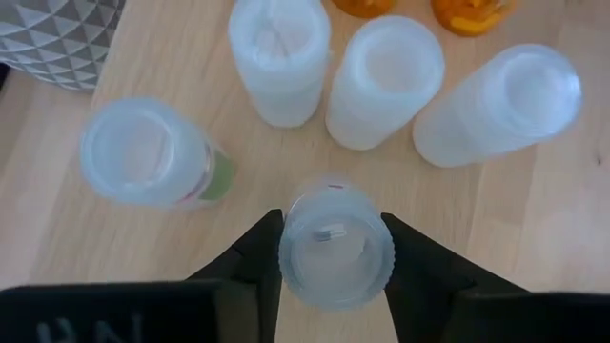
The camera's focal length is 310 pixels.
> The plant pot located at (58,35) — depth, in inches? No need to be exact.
about 8 inches
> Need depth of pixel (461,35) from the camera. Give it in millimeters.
about 159 millimeters
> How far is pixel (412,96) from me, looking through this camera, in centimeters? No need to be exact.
about 9 centimeters
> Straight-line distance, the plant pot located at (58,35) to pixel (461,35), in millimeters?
about 255 millimeters
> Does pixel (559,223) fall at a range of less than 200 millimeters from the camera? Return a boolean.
false
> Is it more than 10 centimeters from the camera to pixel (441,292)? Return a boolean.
false
